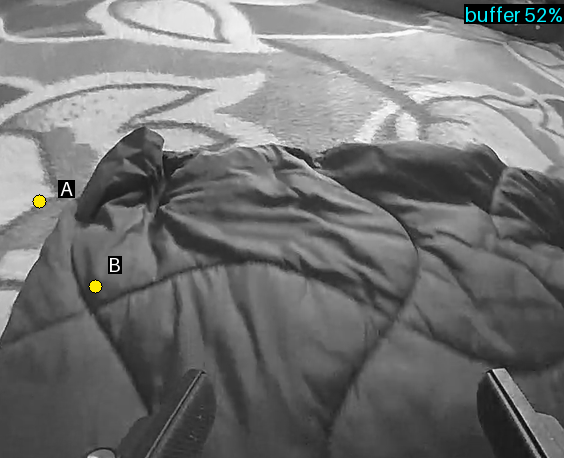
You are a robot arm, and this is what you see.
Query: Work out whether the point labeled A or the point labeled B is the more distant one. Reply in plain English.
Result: The point labeled A is the more distant one.
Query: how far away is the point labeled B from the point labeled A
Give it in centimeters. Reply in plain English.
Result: Just about 21.4 cm.
